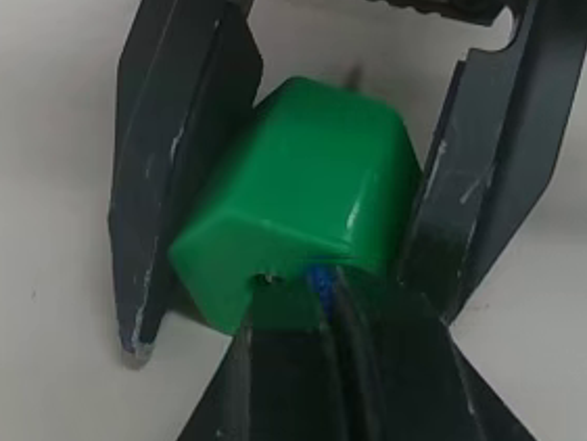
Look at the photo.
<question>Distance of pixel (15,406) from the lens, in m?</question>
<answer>About 0.108 m</answer>
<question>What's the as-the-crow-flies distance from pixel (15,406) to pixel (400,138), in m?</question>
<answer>About 0.067 m</answer>
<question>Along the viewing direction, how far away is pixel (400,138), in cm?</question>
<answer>About 12.4 cm</answer>
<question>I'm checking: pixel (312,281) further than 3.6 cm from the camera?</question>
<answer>Yes</answer>
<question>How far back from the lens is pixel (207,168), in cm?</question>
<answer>About 12.0 cm</answer>
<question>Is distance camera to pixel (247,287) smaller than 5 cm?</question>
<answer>No</answer>
